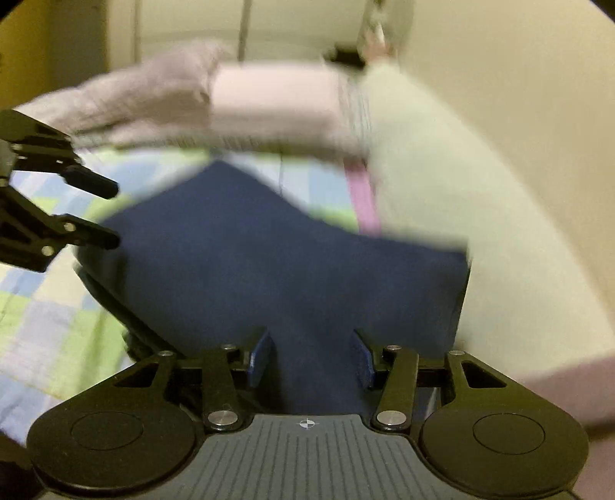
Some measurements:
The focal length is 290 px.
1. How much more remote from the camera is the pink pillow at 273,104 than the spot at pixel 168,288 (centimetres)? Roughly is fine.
52
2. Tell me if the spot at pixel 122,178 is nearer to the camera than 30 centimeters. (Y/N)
N
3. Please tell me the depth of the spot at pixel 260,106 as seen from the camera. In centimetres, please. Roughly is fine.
70
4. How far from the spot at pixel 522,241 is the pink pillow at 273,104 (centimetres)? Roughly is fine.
69
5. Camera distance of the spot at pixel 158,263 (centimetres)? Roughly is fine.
18
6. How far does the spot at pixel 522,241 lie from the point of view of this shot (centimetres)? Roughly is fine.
31
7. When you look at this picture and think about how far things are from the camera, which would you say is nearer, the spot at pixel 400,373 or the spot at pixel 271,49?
spot at pixel 400,373
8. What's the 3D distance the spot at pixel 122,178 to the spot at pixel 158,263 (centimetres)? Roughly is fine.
70
